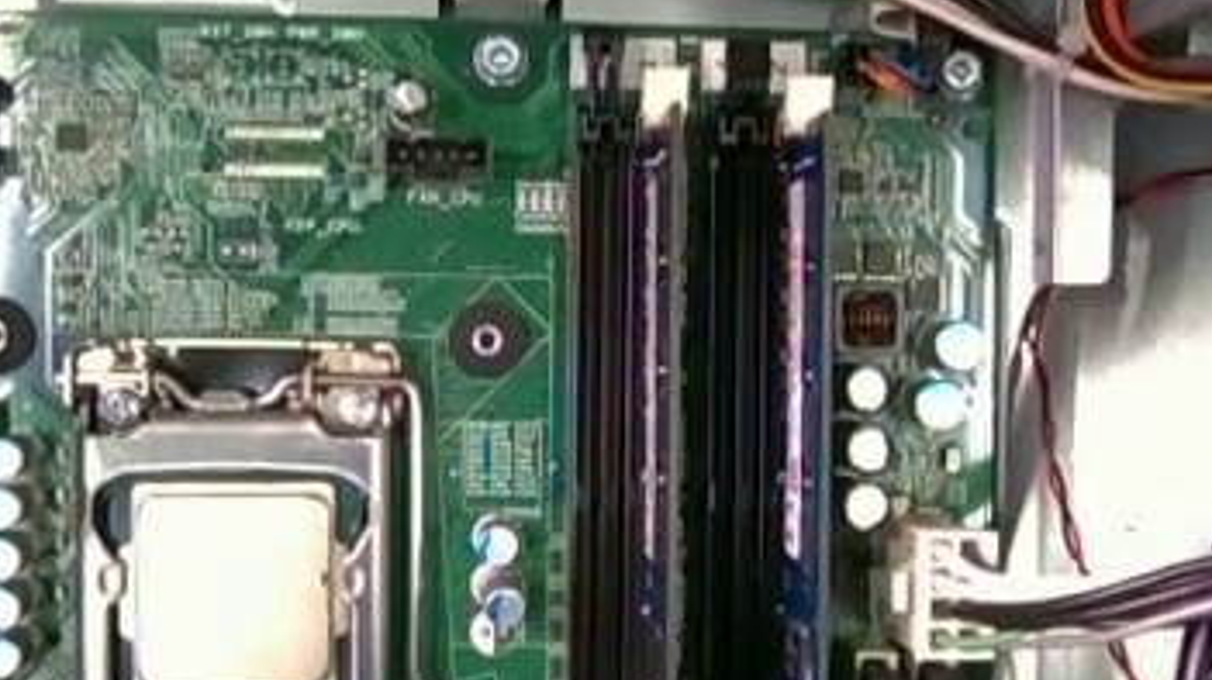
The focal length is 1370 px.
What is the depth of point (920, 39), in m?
0.213
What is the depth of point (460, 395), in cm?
21.4
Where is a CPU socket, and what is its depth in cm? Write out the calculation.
Pixel: (246, 484)
Endpoints: (81, 578), (416, 578)
Span in the image = 416 − 81 = 335 px
True span ≈ 5.0 cm
Depth = focal length × true span ÷ span in the image = 1370 × 5.0 ÷ 335 = 20.4 cm
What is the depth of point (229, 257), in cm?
21.1
